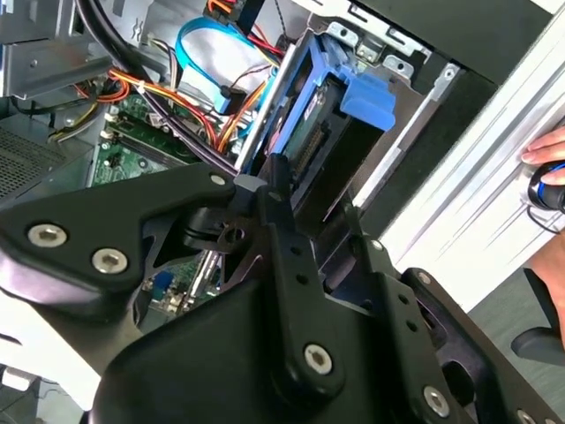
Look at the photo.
How wide is the blue handle at (x=367, y=100) from the gripper's point of view? Give it in centimetres.
=> roughly 1.8cm
